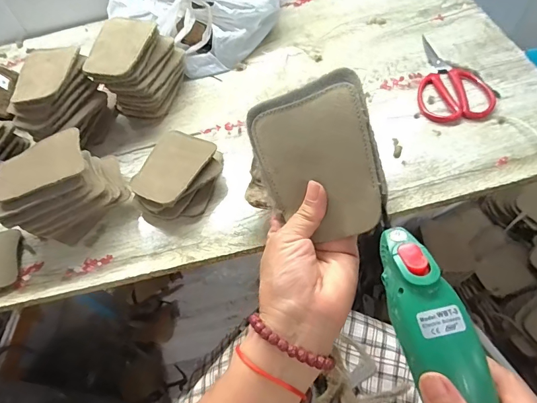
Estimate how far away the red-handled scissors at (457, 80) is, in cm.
56.9
